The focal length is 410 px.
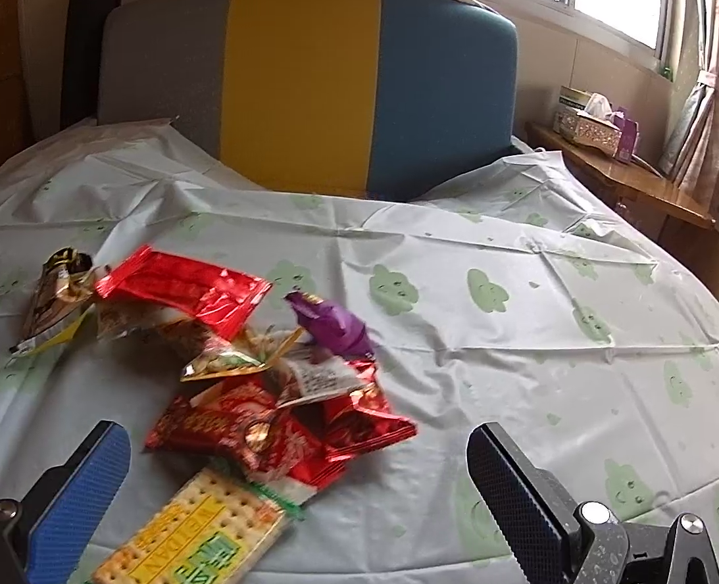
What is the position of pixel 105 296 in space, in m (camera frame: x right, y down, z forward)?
(-0.179, 0.002, 0.246)

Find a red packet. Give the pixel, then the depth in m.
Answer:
(248, 432), 0.187 m

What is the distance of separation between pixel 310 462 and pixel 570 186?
2.706 ft

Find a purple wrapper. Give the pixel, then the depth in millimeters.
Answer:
[334,327], 249 millimeters

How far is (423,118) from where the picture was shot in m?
0.929

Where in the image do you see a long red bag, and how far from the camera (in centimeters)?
[189,287], 25.9 centimeters

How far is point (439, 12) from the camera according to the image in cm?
83.2

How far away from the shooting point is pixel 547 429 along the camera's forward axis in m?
0.258

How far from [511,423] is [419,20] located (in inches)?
37.71

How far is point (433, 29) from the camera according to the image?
0.847 meters

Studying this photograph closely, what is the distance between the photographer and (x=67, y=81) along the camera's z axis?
2.811 ft

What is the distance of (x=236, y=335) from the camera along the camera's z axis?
25.2 centimetres

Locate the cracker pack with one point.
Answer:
(193, 560)

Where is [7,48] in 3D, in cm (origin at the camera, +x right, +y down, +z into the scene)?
(-117.8, -89.7, 80.7)

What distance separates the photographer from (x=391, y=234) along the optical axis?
1.432 ft

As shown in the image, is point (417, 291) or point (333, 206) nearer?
point (417, 291)

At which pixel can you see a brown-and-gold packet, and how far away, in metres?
(58, 294), 0.230 metres

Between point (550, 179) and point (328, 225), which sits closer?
point (328, 225)

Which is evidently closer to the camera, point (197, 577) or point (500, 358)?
point (197, 577)

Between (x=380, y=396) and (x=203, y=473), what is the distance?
115 mm

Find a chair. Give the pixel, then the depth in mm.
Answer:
[308, 90], 885 mm

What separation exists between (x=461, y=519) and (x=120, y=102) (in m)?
1.142

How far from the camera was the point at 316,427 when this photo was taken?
0.717ft
